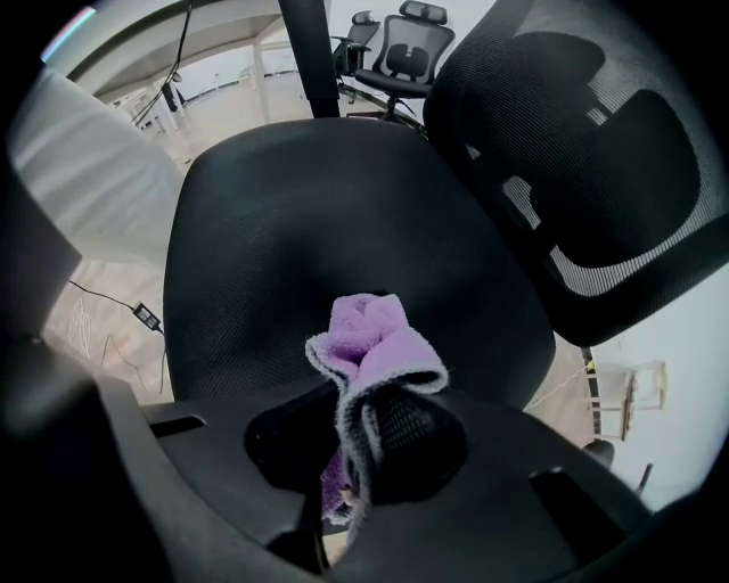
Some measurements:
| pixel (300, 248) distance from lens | 14.8 centimeters |
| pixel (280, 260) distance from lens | 14.3 centimeters |
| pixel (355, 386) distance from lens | 8.0 centimeters |
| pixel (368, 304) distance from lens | 12.5 centimeters |
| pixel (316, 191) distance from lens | 17.0 centimeters |
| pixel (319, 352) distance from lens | 8.8 centimeters |
